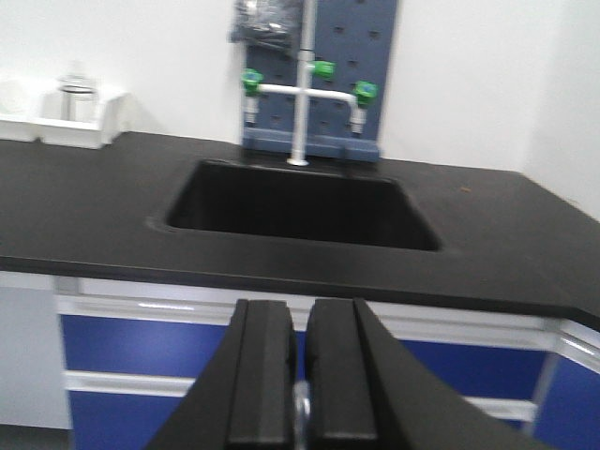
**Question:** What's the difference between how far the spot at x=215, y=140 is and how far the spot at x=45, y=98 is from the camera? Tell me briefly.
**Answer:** I'd say 21.4 cm.

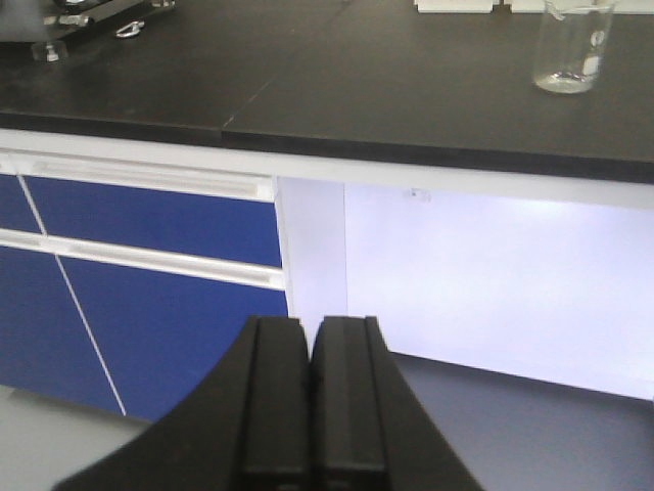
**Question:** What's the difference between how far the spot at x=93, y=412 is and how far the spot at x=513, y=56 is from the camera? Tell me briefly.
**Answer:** I'd say 42.4 cm.

